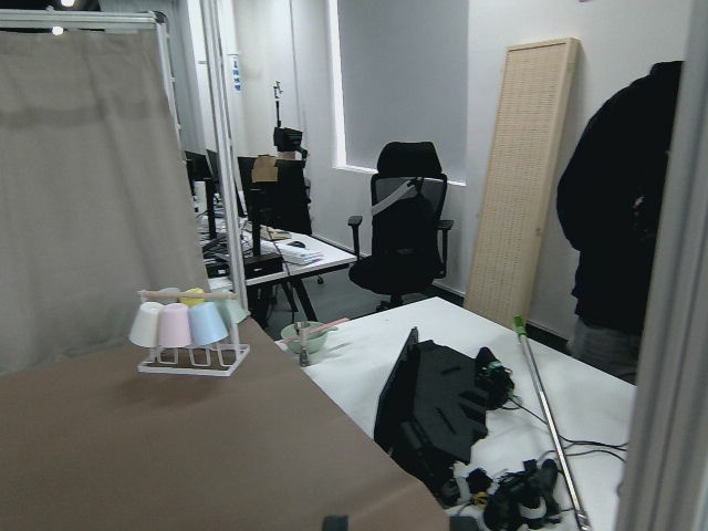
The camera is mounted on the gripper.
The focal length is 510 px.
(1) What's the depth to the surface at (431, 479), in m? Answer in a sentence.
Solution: The estimated depth of the surface at (431, 479) from the camera is 0.9 metres.
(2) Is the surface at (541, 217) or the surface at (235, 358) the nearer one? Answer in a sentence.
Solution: Between the surface at (541, 217) and the surface at (235, 358), the one closer to the camera is the surface at (235, 358).
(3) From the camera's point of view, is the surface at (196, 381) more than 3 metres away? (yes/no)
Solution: no
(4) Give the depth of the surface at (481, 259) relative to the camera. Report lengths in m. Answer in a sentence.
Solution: The depth at the surface at (481, 259) is 2.9 metres.
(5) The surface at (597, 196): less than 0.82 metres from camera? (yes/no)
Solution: no
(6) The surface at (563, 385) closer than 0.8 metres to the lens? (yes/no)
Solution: no
